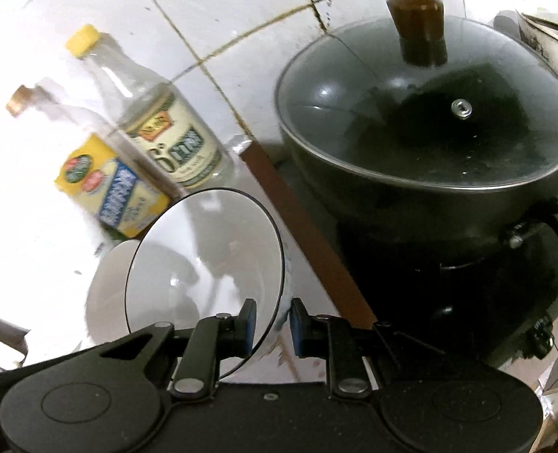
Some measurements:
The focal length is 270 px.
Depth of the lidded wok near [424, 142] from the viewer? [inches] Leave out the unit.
4.8
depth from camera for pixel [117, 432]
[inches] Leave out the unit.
1.3
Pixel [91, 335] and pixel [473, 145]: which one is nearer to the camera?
pixel [473, 145]
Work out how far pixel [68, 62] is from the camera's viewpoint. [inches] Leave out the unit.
7.3
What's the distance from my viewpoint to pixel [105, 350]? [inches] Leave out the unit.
2.5
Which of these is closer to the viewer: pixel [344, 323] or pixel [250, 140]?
pixel [344, 323]
